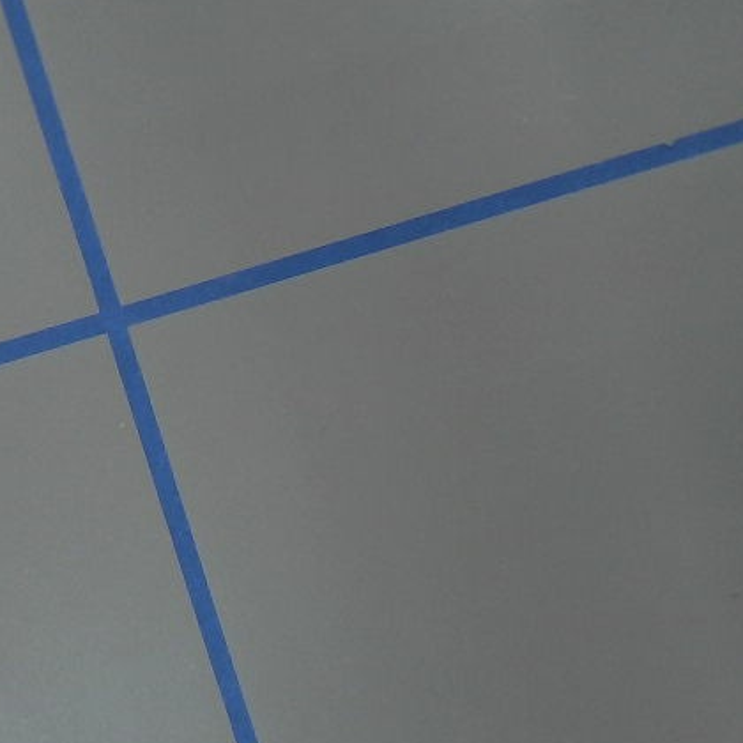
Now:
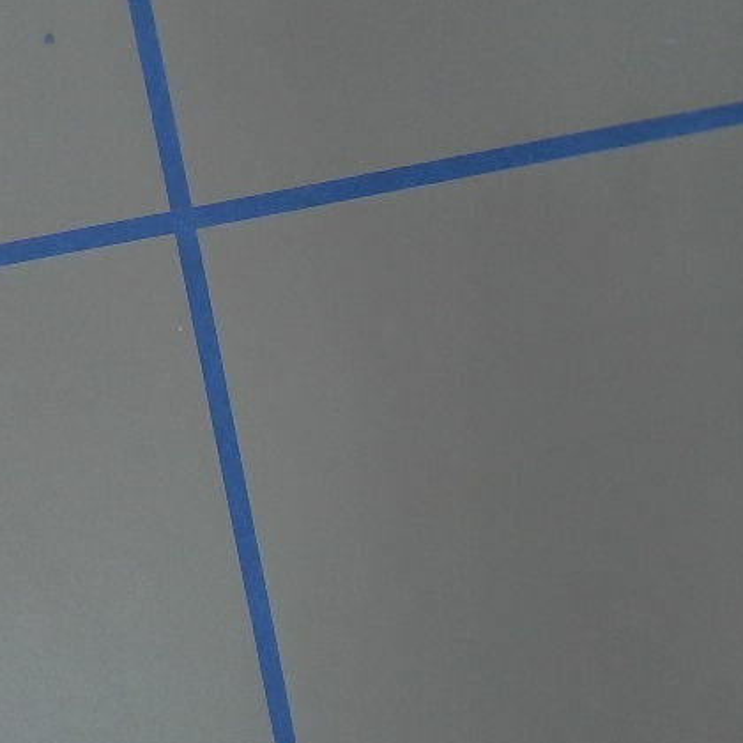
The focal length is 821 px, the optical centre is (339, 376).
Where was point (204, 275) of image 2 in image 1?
[140, 370]
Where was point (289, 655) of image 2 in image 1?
[264, 732]
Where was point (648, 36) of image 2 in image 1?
[548, 94]
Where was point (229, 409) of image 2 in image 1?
[178, 499]
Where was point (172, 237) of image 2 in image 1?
[104, 338]
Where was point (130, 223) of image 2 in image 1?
[62, 328]
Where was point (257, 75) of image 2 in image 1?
[170, 172]
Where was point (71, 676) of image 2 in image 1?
out of view
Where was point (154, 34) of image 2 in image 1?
[66, 143]
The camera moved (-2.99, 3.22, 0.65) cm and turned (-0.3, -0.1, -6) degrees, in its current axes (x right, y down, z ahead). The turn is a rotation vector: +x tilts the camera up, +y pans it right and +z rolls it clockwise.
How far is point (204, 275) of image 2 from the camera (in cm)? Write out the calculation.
Same point in image 1: (140, 370)
Lens distortion: small
Corrected for the turn = (140, 370) rotated by (0.3, 0.1, 6) degrees = (143, 345)
Disparity in y = 345 - 275 = 70 px
Pixels from centre = 345 - 376 = -31 px
Depth = (focal length * move down - pixels from centre * move ahead) / disparity = (821 * 3.22 - (-31) * 0.65) / 70 = (2643.62 - (-20.15)) / 70 = 2663.77 / 70 = 38.1 cm
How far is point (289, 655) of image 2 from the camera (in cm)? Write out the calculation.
Same point in image 1: (264, 732)
Lens distortion: small
Corrected for the turn = (264, 732) rotated by (0.3, 0.1, 6) degrees = (229, 717)
Disparity in y = 717 - 655 = 62 px
Pixels from centre = 717 - 376 = 341 px
Depth = (focal length * move down - pixels from centre * move ahead) / disparity = (821 * 3.22 - 341 * 0.65) / 62 = (2643.62 - 221.65) / 62 = 2421.97 / 62 = 39.1 cm
